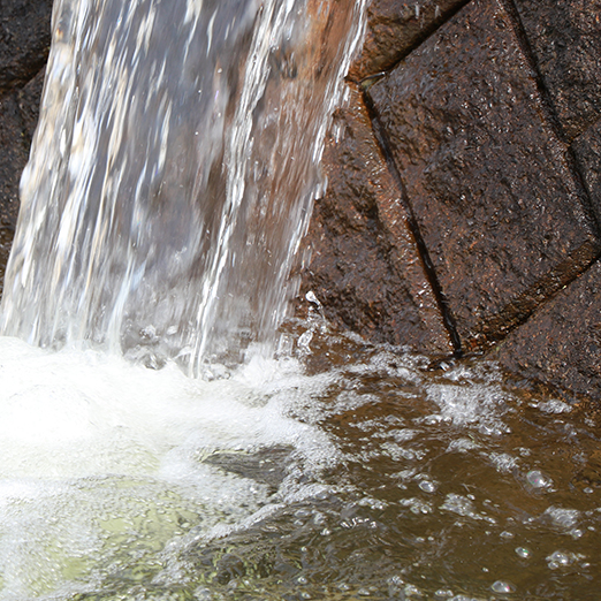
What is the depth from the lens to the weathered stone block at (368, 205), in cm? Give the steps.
Edges: (347, 86), (440, 355)
Real span parallel to the image plane ≈ 41.9 cm
Apparent span = √((440 − 347)² + (355 − 86)²) = 285 px
Focal length ≈ 2720 px
Distance = focal length × real span / apparent span = 2720 × 41.9 / 285 = 399.9 cm
